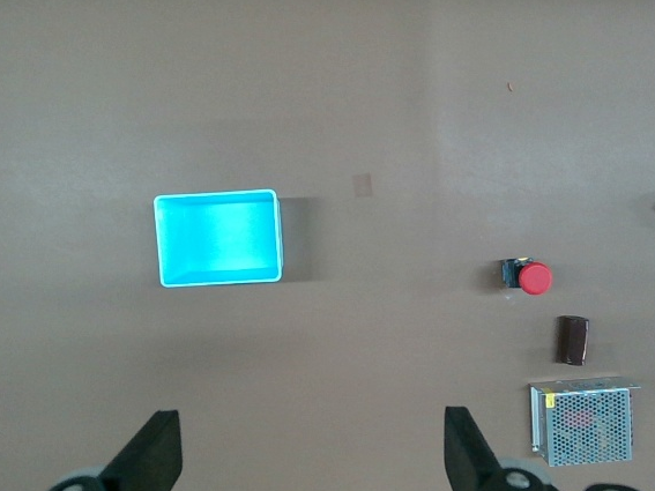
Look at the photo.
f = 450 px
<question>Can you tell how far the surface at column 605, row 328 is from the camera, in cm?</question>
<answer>58.7 cm.</answer>
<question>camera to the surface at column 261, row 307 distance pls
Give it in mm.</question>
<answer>603 mm.</answer>
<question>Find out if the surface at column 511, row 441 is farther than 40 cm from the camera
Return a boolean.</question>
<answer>True</answer>
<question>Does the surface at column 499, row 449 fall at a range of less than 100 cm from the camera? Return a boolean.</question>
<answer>True</answer>
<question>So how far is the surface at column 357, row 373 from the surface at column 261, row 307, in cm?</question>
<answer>I'd say 15.7 cm.</answer>
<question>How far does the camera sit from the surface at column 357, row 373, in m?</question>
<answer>Around 0.604 m.</answer>
